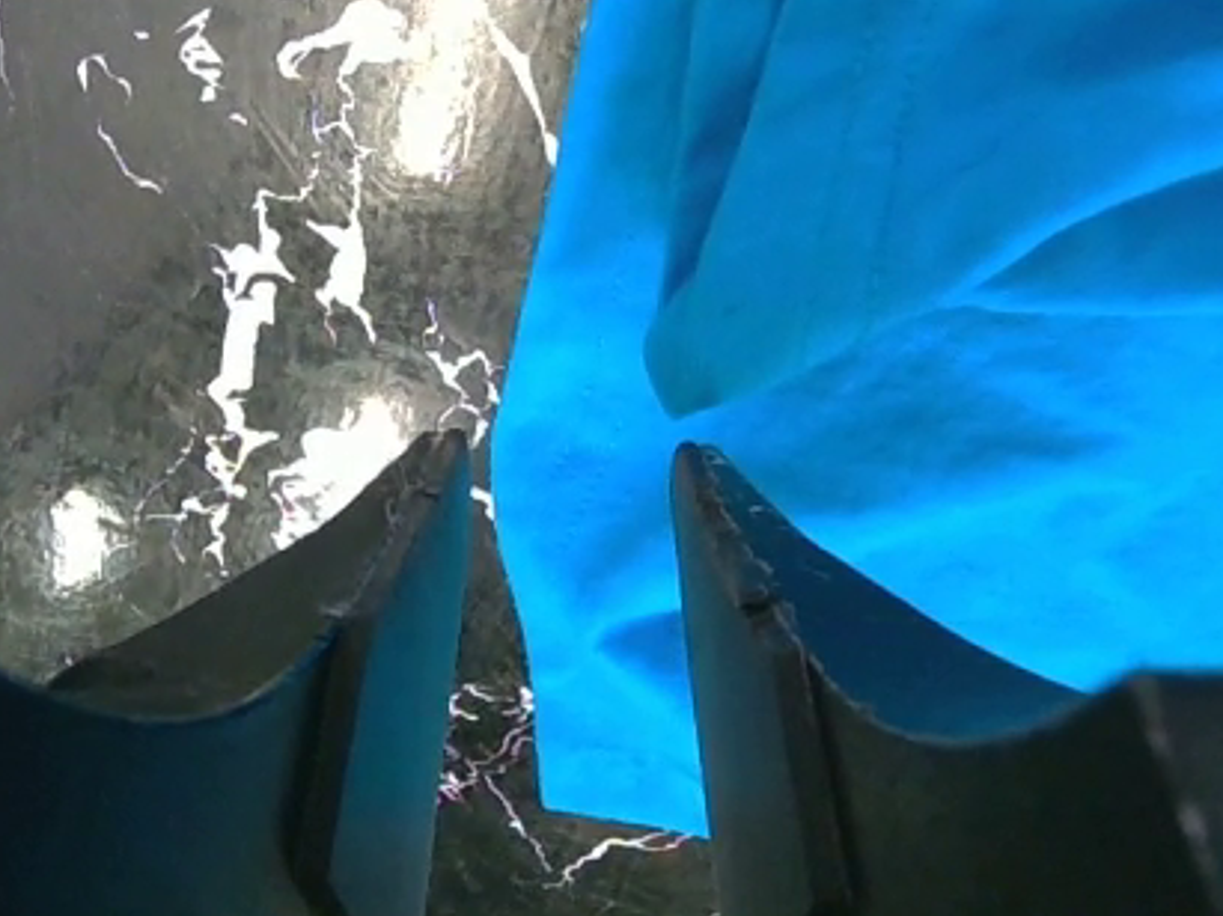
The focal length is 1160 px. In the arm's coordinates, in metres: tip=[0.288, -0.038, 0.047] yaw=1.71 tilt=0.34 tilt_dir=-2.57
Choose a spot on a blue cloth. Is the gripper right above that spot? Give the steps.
Blue cloth: at (1045, 179)
Going straight down, the gripper lands at: (600, 350)
Error right in the picture ≈ 0.055 m
Error up in the picture ≈ 0.038 m
Picture right, in the arm's axes = (cos(yaw), sin(yaw)) = (cos(1.71), sin(1.71)) = (-0.139, 0.990)
Picture up, in the arm's axes = (-sin(yaw), cos(yaw)) = (-0.990, -0.139)
Move = error right × picture right + error up × picture up = 0.055 × (-0.139, 0.990) + 0.038 × (-0.990, -0.139) = (-0.045, 0.049) m
Goal = tip + move = (0.288, -0.038) + (-0.045, 0.049) = (0.243, 0.011) m
Distance to move = √((-0.045)² + 0.049²) = 0.067 m
Lined up (within 0.02 m)? 0.067 ≥ 0.02, so no
